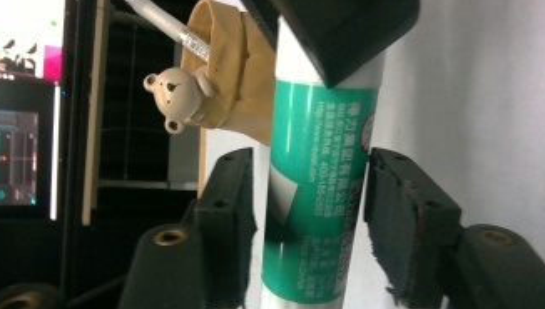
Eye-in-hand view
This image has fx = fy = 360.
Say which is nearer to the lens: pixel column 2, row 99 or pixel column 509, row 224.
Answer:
Pixel column 509, row 224
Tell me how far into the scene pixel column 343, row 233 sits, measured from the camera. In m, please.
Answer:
0.09 metres
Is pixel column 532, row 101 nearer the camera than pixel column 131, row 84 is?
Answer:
Yep
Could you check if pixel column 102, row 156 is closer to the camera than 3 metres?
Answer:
Yep
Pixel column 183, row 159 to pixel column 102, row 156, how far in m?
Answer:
0.36 metres
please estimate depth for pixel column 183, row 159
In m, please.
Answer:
1.80 metres
